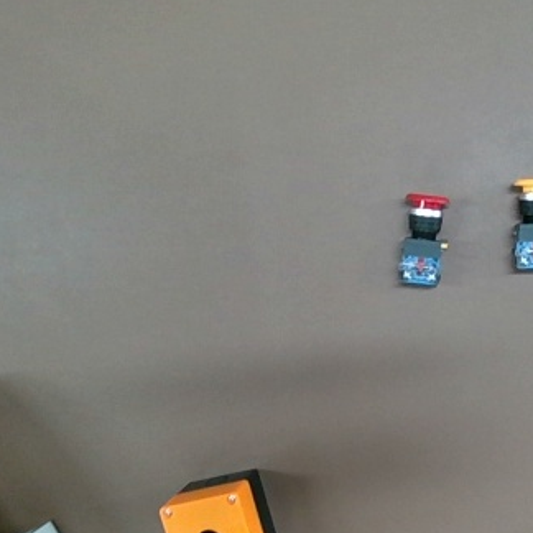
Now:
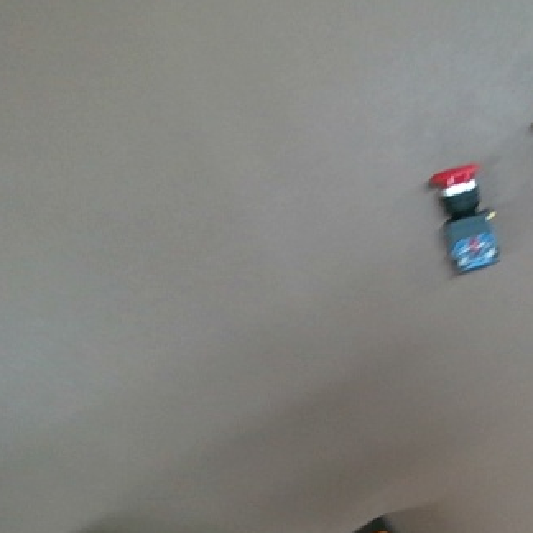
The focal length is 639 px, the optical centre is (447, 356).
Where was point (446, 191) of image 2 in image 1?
[415, 211]
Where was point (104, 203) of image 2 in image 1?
[130, 109]
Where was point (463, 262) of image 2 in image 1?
[406, 275]
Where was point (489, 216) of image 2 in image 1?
[442, 245]
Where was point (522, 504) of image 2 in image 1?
[382, 509]
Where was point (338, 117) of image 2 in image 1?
[350, 117]
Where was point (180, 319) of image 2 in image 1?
[152, 230]
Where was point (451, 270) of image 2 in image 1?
[396, 279]
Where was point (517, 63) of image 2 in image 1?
[514, 131]
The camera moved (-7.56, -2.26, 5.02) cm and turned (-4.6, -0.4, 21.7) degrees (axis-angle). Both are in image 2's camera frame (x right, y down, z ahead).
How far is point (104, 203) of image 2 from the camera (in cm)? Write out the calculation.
Same point in image 1: (130, 109)
Lens distortion: small
Corrected for the turn = (130, 109) rotated by (4.6, 0.4, -21.7) degrees = (47, 190)
Parallax in x = 47 - 104 = -57 px
Pixels from centre = 47 - 447 = -400 px
Depth = (focal length * move right - pixels from centre * move ahead) / parallax = (639 * (-7.56) - (-400) * 5.02) / (-57) = (-4830.84 - (-2008)) / (-57) = -2822.84 / (-57) = 49.5 cm
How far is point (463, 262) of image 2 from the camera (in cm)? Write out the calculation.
Same point in image 1: (406, 275)
Lens distortion: small
Corrected for the turn = (406, 275) rotated by (4.6, 0.4, -21.7) degrees = (373, 244)
Parallax in x = 373 - 463 = -90 px
Pixels from centre = 373 - 447 = -74 px
Depth = (focal length * move right - pixels from centre * move ahead) / parallax = (639 * (-7.56) - (-74) * 5.02) / (-90) = (-4830.84 - (-371.48)) / (-90) = -4459.36 / (-90) = 49.5 cm
